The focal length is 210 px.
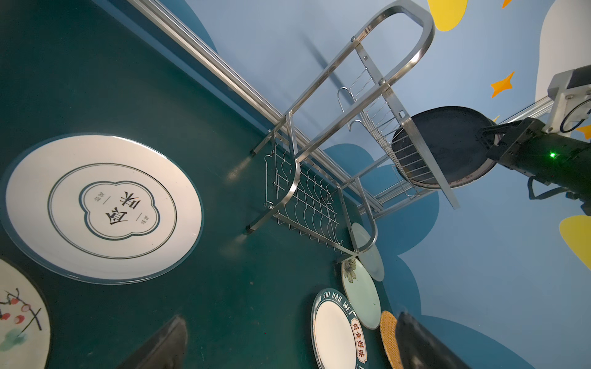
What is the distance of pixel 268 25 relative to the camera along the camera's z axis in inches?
18.10

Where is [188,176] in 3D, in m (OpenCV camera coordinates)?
(-0.173, -0.038, 0.347)

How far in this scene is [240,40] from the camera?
0.473 m

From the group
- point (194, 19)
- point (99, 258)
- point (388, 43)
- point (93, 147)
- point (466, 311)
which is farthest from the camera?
point (466, 311)

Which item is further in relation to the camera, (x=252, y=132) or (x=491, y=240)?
(x=491, y=240)

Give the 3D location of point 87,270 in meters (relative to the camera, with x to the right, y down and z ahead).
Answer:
(-0.217, 0.069, 0.218)

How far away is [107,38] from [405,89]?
0.720 m

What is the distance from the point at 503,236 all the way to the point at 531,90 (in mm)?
452

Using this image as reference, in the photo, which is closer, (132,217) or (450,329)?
(132,217)

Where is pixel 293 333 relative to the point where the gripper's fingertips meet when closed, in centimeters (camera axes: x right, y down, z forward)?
(0.4, 18.0, 28.7)

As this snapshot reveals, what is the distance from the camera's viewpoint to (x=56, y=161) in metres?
0.238

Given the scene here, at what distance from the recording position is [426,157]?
1.032ft

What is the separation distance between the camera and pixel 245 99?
539 millimetres

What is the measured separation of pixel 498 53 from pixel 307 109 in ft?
1.748

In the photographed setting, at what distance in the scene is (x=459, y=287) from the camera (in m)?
0.681

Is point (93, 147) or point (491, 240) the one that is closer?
point (93, 147)

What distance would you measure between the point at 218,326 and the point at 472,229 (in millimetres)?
844

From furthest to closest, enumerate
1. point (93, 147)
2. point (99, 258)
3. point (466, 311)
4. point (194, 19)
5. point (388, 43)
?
1. point (466, 311)
2. point (388, 43)
3. point (194, 19)
4. point (93, 147)
5. point (99, 258)

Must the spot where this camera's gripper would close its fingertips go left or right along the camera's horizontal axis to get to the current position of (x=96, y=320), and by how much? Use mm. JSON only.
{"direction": "left", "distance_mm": 202}

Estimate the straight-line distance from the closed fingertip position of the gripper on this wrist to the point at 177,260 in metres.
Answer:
0.241

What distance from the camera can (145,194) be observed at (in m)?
0.295

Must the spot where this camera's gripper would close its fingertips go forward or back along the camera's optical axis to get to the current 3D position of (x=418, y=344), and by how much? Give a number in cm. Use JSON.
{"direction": "back", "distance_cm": 2.0}

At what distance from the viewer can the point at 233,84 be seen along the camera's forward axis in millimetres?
494

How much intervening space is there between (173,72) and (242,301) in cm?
47.3

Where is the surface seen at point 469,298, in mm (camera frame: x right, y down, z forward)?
(569, 289, 654)

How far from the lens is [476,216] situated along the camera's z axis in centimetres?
71.6

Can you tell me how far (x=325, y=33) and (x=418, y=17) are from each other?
0.259m
